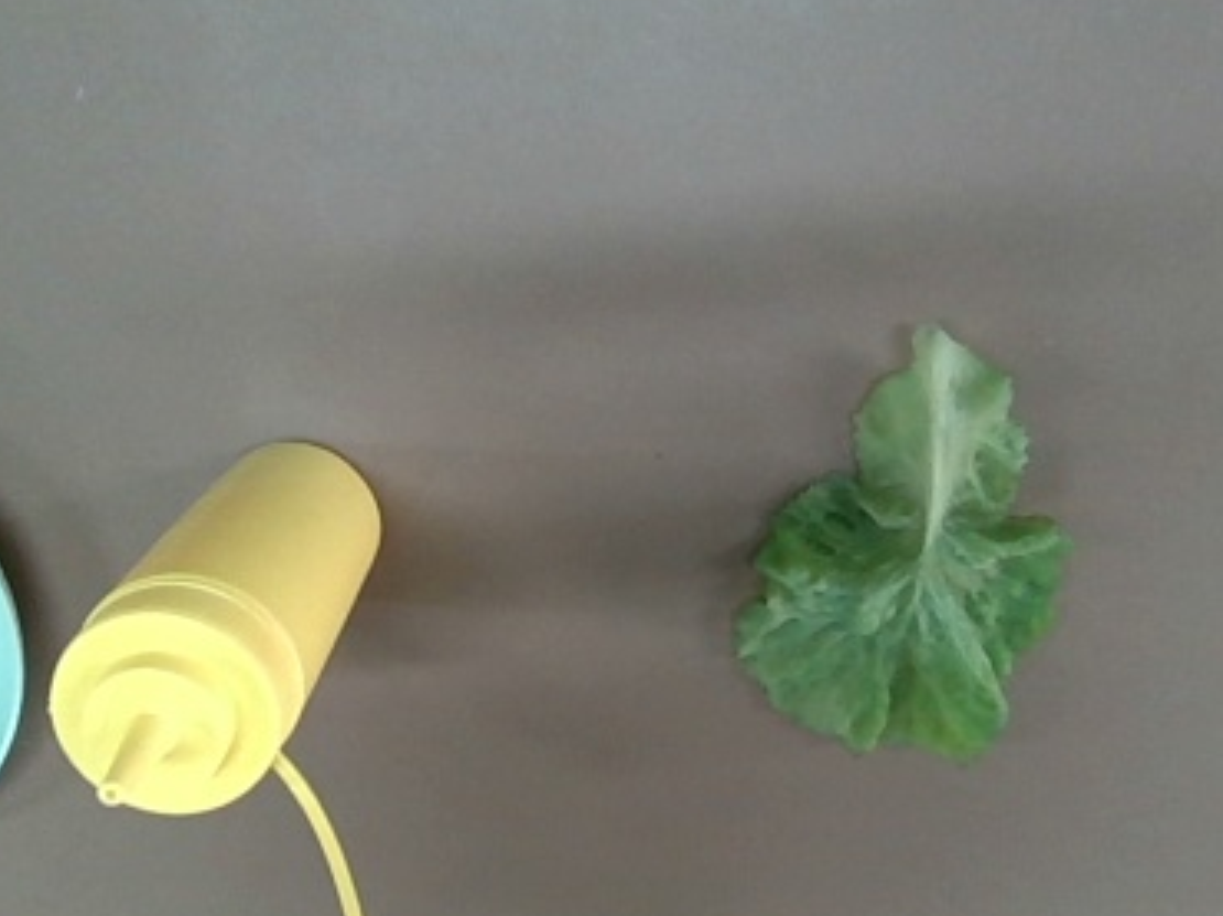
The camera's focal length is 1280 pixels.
The lettuce at (897, 610) — how wide is it in reality?

Around 10.9 cm, I'd say.

Longest side of the lettuce at (897, 610) — how long?

It comes to about 15.5 cm.

